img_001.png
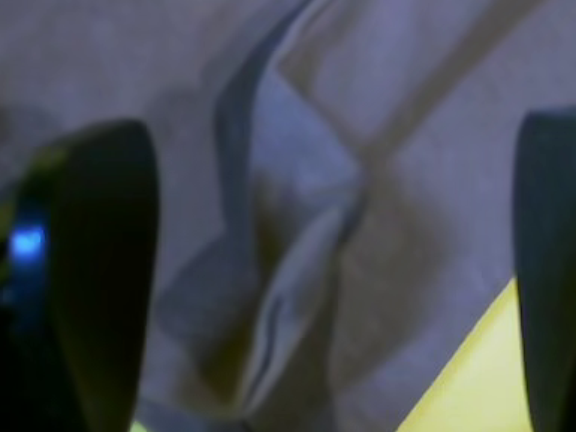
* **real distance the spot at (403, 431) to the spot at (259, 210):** 3 inches
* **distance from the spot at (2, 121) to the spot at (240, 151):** 2 inches
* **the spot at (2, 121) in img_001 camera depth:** 6 inches
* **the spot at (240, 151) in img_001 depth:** 7 inches
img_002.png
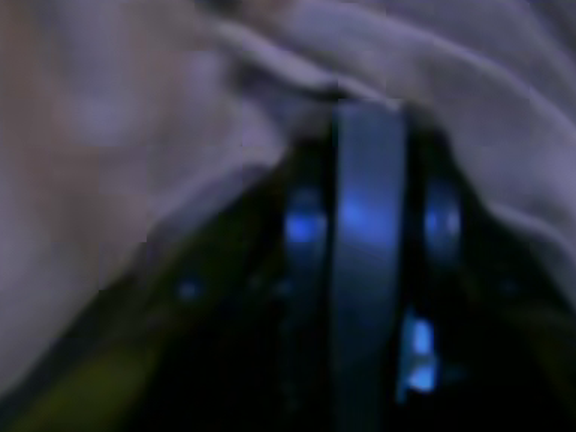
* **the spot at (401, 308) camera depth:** 4 inches
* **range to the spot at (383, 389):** 4 inches
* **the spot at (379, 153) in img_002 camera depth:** 4 inches
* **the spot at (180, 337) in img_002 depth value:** 3 inches
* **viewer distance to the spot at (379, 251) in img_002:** 4 inches
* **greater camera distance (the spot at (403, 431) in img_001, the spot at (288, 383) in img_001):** the spot at (403, 431) in img_001
